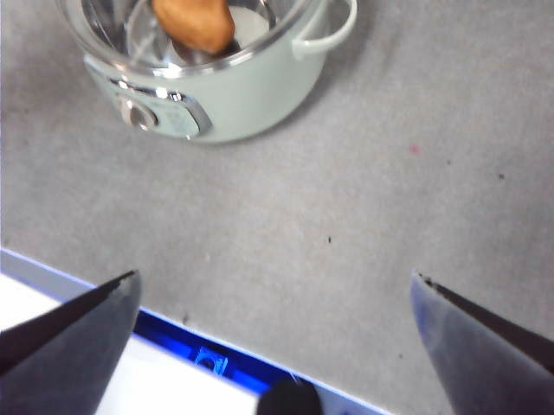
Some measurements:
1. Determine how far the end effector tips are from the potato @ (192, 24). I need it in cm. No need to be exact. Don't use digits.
thirty-one centimetres
